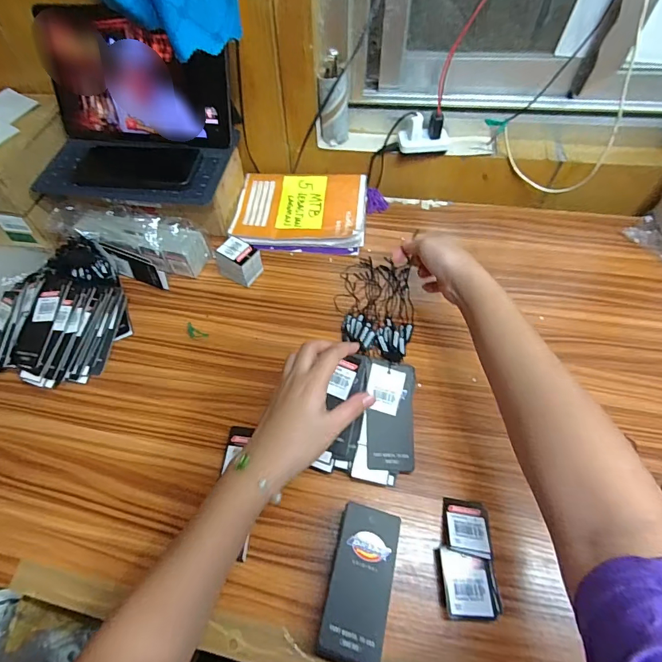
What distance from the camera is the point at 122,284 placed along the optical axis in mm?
576

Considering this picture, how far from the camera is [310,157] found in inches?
25.78

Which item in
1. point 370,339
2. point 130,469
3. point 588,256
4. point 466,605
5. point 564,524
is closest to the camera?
point 564,524

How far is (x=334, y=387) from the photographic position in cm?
45.9

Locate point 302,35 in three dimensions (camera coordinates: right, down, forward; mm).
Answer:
(-39, -380, 491)

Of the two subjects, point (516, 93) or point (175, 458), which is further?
point (516, 93)

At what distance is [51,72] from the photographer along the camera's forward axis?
0.531m

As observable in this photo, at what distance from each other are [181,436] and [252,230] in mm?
316

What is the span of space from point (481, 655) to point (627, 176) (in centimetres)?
62.7

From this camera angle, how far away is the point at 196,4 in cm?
36.7

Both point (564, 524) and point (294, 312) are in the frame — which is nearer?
point (564, 524)

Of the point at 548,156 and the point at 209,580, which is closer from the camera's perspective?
the point at 209,580

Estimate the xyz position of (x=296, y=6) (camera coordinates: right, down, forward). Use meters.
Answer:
(-0.044, -0.396, 0.463)

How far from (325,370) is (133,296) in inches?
13.68

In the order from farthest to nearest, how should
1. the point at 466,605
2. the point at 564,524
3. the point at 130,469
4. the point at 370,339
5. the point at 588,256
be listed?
the point at 588,256 > the point at 370,339 > the point at 130,469 > the point at 466,605 > the point at 564,524

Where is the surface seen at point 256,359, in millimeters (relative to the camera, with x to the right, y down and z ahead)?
(-100, 35, 527)

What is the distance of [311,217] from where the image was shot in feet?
2.062

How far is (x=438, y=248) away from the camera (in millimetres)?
432

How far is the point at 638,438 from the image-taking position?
47.3 cm

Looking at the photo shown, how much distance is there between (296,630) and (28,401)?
393 millimetres

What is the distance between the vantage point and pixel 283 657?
1.226ft

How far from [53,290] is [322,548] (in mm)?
453

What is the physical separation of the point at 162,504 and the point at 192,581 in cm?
14.1
